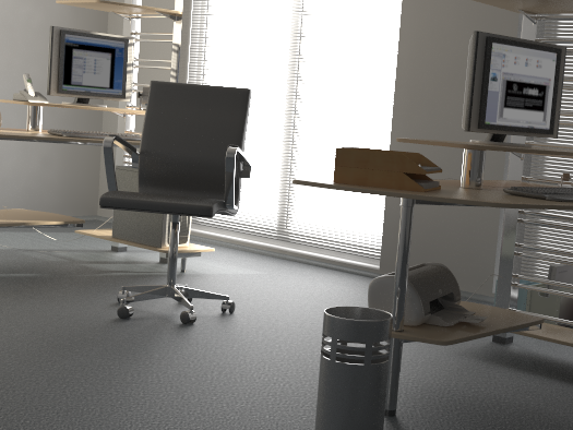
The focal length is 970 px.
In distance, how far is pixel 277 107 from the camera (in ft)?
21.7

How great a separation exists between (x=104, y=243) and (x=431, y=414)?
3.72m

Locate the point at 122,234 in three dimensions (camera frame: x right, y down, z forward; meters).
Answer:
(-0.94, 0.11, 5.73)

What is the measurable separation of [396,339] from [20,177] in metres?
4.75

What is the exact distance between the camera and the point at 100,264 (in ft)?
18.5

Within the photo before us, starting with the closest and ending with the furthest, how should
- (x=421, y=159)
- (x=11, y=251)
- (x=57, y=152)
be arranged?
(x=421, y=159)
(x=11, y=251)
(x=57, y=152)

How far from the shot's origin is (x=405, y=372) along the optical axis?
3.67 m

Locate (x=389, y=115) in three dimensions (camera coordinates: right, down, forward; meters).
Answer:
(0.62, -0.60, 5.81)

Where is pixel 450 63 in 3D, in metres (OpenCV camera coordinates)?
(0.93, -0.86, 5.43)

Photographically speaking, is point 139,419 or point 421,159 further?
point 421,159

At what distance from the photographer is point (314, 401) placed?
324 cm

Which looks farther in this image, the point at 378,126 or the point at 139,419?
the point at 378,126

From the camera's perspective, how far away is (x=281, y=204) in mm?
6449

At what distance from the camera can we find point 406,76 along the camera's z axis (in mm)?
5641

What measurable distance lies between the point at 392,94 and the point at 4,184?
2.94m

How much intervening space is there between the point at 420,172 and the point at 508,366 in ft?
3.93

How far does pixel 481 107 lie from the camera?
3.60 m

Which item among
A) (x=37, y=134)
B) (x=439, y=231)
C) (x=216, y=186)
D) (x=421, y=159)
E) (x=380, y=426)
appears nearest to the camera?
(x=380, y=426)

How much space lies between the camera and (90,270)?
5447 mm

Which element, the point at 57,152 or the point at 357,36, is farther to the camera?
the point at 57,152

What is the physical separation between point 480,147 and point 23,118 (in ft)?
15.0

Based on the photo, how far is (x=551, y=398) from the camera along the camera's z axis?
342 cm

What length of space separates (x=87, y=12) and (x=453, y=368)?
4737mm
